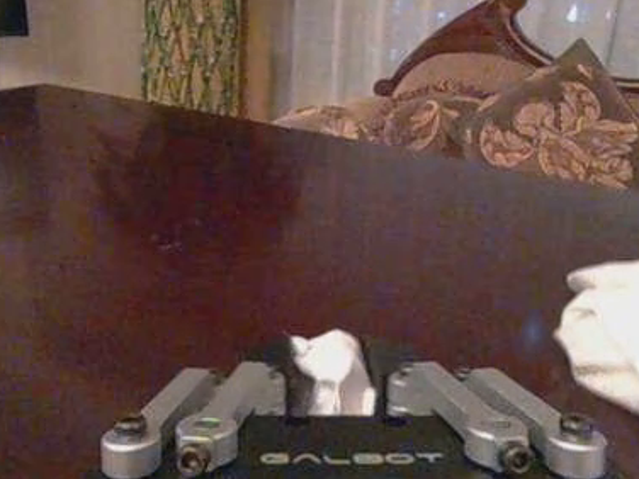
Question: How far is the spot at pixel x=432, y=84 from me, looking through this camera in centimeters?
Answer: 158cm from the camera.

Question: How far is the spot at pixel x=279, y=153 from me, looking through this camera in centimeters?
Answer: 49cm from the camera.

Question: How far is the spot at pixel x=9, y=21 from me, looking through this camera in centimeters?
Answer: 214cm from the camera.

